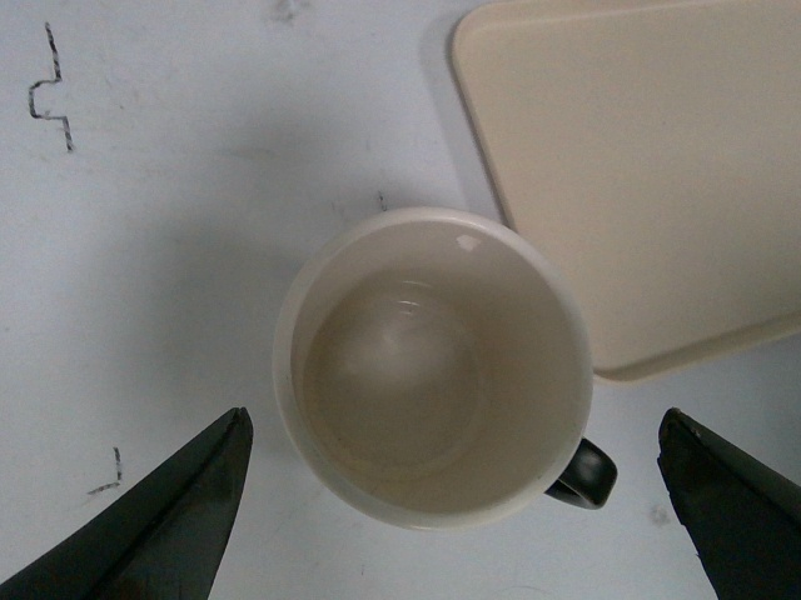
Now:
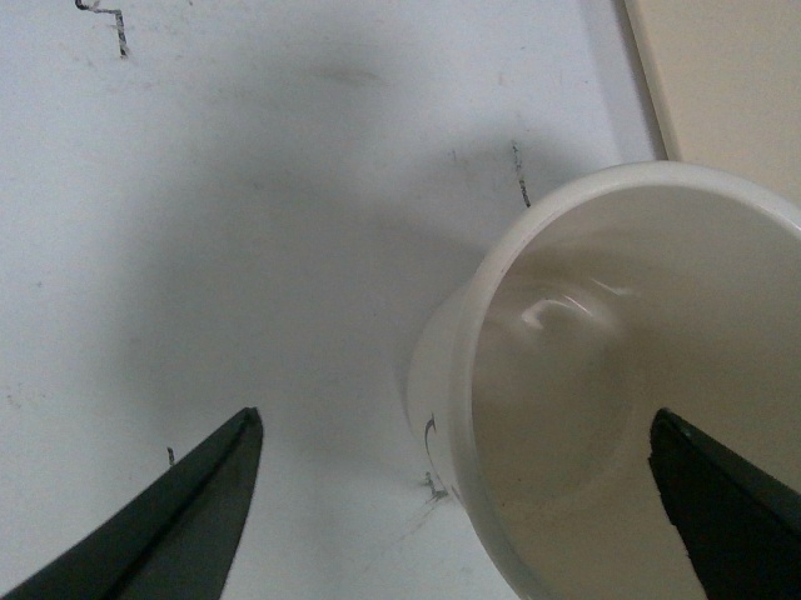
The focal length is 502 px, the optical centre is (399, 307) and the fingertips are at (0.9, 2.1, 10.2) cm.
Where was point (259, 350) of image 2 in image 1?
[185, 367]
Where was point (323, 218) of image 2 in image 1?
[231, 261]
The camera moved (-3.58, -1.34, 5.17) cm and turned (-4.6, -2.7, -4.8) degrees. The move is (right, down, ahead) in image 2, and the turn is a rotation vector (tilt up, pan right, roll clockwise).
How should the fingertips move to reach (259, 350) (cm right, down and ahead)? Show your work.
Match in image 1: (185, 367)
Lens distortion: small
With the camera's turn undone = (185, 367) rotated by (4.6, 2.7, 4.8) degrees = (211, 309)
Parallax in x = 211 − 259 = -48 px
Pixels from centre = 211 − 399 = -188 px
Depth = (focal length × move right − pixels from centre × move ahead) ÷ parallax = (502 × (-3.58) − (-188) × 5.17) ÷ (-48) = (-1797.16 − (-971.96)) ÷ (-48) = -825.2 ÷ (-48) = 17.2 cm
Right of the camera = (x − centre x) × depth ÷ focal length = (259 − 399) × 17.2 ÷ 502 = -4.8 cm
Down from the camera = (y − centre y) × depth ÷ focal length = (350 − 307) × 17.2 ÷ 502 = 1.5 cm
Offset = (right, down, depth) − fingertips = (-4.8, 1.5, 17.2) − (0.9, 2.1, 10.2) = (-5.7, -0.6, 7.0) cm
Between the fingers? no
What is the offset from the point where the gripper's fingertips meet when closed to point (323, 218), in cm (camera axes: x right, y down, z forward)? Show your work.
Match in image 1: (231, 261)
Lens distortion: small
With the camera's turn undone = (231, 261) rotated by (4.6, 2.7, 4.8) degrees = (261, 208)
Parallax in x = 261 − 323 = -62 px
Pixels from centre = 261 − 399 = -138 px
Depth = (focal length × move right − pixels from centre × move ahead) ÷ parallax = (502 × (-3.58) − (-138) × 5.17) ÷ (-62) = (-1797.16 − (-713.46)) ÷ (-62) = -1083.7 ÷ (-62) = 17.5 cm
Right of the camera = (x − centre x) × depth ÷ focal length = (323 − 399) × 17.5 ÷ 502 = -2.6 cm
Down from the camera = (y − centre y) × depth ÷ focal length = (218 − 307) × 17.5 ÷ 502 = -3.1 cm
Offset = (right, down, depth) − fingertips = (-2.6, -3.1, 17.5) − (0.9, 2.1, 10.2) = (-3.5, -5.2, 7.3) cm
Between the fingers? no
